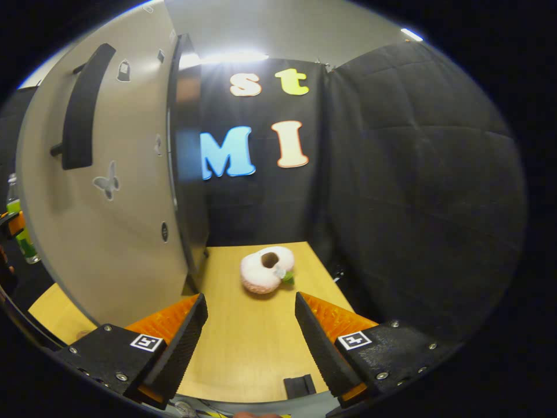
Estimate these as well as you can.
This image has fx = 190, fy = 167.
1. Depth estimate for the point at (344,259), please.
Approximately 96.7 centimeters.
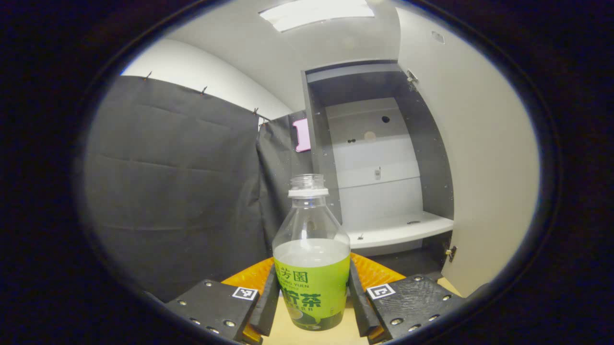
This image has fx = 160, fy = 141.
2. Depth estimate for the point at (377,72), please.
Approximately 39.3 centimeters.
